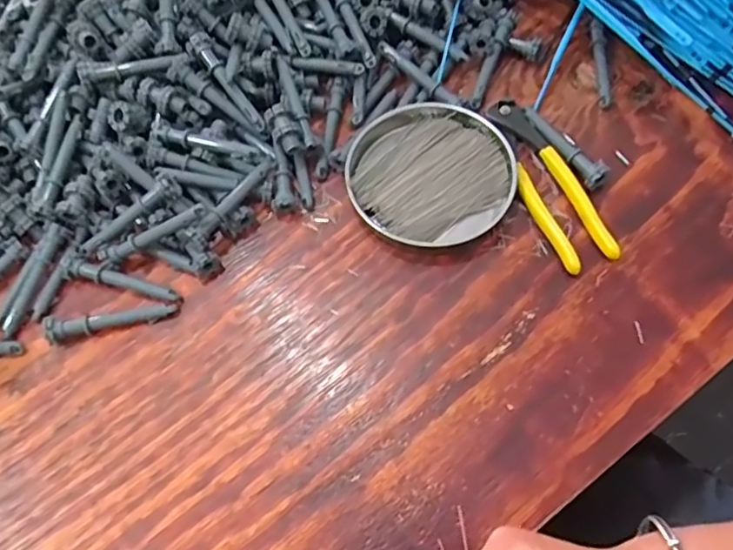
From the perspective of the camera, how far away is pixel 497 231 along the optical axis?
48.6 cm

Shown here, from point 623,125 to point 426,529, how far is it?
366 mm

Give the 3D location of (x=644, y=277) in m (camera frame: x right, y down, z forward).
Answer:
(0.211, 0.002, 0.463)

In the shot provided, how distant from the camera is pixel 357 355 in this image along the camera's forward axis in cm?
45.1

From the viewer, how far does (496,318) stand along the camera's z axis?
455 mm

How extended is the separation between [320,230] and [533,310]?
17.9 cm

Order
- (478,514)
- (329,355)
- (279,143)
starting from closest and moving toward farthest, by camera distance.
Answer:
(478,514) < (329,355) < (279,143)

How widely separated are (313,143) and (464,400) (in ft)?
0.78

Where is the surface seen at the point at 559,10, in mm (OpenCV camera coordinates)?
(183, -251, 579)

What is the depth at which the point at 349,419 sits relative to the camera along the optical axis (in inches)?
16.97

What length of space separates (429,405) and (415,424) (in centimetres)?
1.7

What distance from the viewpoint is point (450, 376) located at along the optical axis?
44.0cm

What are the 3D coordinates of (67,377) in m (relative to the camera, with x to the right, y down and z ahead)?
(-0.223, 0.076, 0.455)

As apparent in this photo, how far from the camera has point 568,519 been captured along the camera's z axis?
1.735ft

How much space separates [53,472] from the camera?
42.7cm

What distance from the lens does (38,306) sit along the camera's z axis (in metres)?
0.47

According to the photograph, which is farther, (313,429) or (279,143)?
(279,143)

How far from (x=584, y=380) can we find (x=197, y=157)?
1.138ft

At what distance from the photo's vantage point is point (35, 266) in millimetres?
475

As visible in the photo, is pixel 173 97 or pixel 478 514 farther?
pixel 173 97

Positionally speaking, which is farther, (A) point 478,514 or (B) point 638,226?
(B) point 638,226

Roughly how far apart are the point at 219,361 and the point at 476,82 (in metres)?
0.33

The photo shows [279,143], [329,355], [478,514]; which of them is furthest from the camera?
[279,143]
